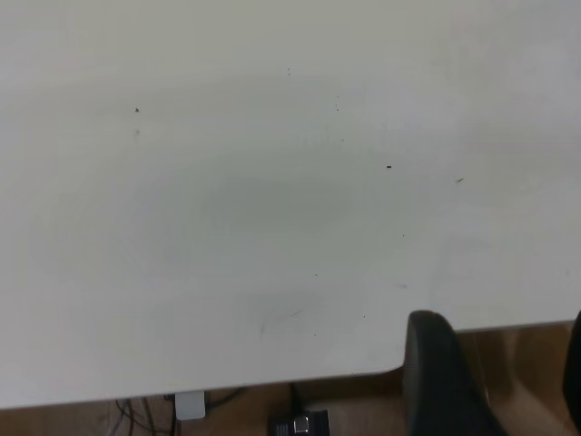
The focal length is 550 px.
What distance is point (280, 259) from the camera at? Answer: 42.9 centimeters
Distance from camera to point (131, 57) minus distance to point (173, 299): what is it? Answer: 6.4 centimeters
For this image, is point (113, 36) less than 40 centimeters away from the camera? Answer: nope
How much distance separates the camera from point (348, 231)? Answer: 43.7 centimeters
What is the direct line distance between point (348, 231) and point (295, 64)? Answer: 15.6 centimeters
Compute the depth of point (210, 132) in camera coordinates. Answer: 46.2 centimeters
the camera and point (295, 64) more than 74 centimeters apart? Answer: nope
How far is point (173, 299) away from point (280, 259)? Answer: 8.5 centimeters
